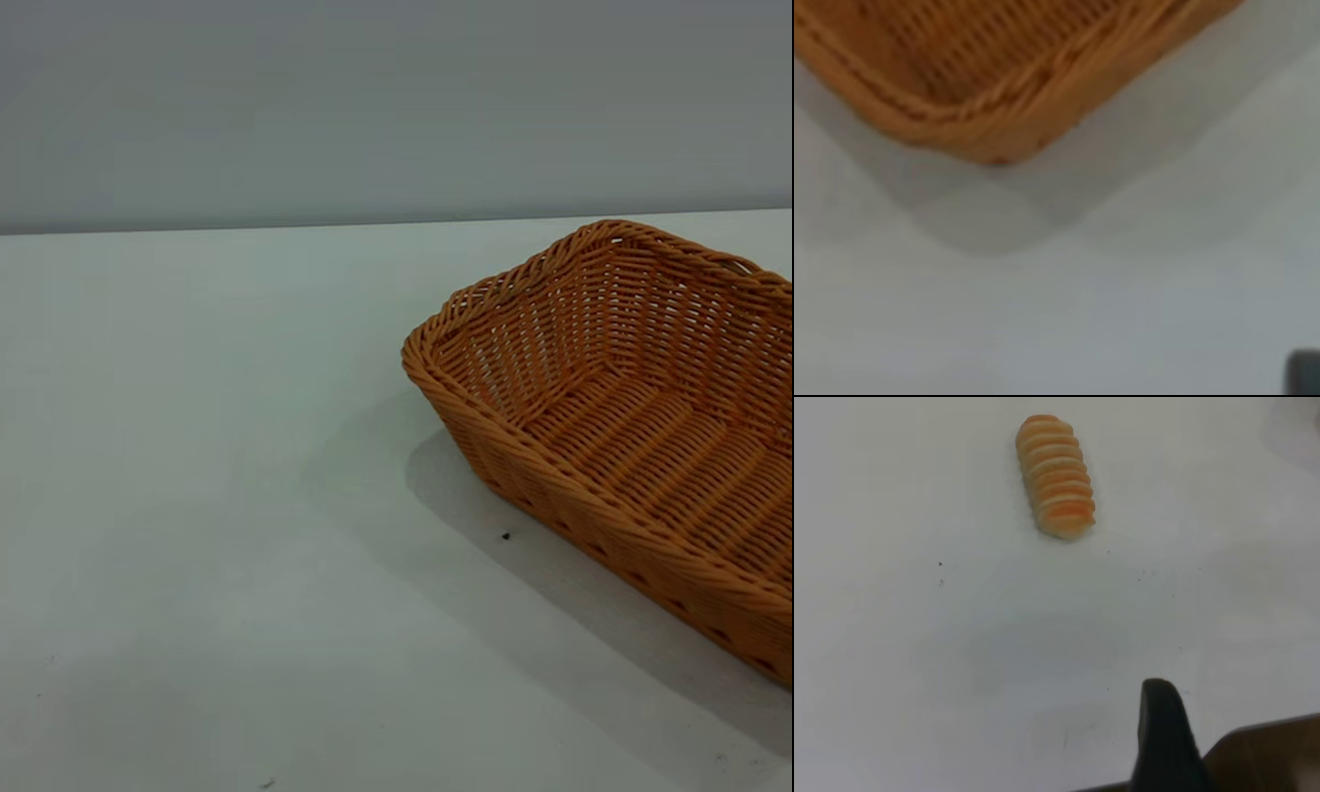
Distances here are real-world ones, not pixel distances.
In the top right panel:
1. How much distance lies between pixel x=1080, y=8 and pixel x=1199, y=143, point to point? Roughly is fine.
The actual distance between pixel x=1080, y=8 and pixel x=1199, y=143 is close to 7 cm.
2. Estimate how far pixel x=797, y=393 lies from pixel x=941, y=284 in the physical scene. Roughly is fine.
The straight-line distance between pixel x=941, y=284 and pixel x=797, y=393 is 6 cm.
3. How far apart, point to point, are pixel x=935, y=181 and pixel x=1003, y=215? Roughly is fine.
The vector from pixel x=935, y=181 to pixel x=1003, y=215 has a length of 3 cm.
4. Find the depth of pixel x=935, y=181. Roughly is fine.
As far as I can tell, pixel x=935, y=181 is 46 cm from the camera.
